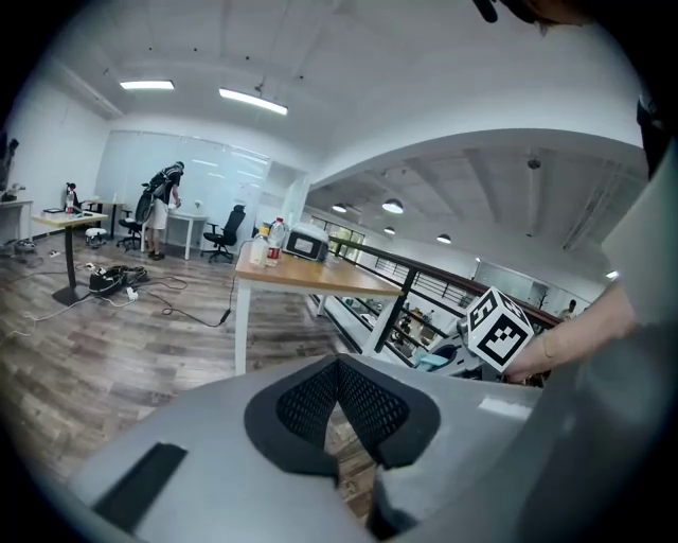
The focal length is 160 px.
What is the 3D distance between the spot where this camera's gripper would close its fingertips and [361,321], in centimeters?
170.4

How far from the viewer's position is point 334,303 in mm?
2286

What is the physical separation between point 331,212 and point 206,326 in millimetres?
6156

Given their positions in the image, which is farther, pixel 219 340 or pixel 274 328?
pixel 274 328

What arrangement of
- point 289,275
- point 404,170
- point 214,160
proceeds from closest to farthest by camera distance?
point 289,275 < point 214,160 < point 404,170

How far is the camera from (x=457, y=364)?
0.600 ft

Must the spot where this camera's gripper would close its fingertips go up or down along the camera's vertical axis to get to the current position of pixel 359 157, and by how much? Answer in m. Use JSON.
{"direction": "up", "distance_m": 1.808}

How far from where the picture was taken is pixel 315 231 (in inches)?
44.89

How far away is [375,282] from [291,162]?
3766mm

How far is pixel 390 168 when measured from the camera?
4.046 m

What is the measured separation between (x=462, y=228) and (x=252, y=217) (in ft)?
23.877

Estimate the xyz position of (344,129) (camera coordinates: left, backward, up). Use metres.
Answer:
(-0.140, -2.721, 3.040)

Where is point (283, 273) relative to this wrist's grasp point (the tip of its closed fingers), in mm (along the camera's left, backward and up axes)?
(256, -596, 57)

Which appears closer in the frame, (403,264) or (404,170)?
(403,264)

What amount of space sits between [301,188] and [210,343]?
391.1cm

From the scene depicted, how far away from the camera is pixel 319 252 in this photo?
3.848 ft

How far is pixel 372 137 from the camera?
1910mm

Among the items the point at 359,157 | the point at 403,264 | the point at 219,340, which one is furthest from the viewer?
the point at 359,157

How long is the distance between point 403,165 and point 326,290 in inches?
180.78

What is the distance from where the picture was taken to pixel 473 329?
0.568ft

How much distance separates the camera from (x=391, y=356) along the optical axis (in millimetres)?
1424

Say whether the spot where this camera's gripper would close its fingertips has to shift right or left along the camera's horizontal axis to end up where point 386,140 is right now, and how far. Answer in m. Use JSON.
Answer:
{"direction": "right", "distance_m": 0.603}

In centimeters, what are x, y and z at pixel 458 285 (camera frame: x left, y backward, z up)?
(-82.5, -95.6, -8.2)

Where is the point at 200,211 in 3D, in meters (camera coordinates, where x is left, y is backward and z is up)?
(2.891, -2.652, 1.315)

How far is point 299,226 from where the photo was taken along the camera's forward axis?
112.0cm

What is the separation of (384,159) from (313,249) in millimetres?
1637

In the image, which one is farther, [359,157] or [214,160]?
[214,160]
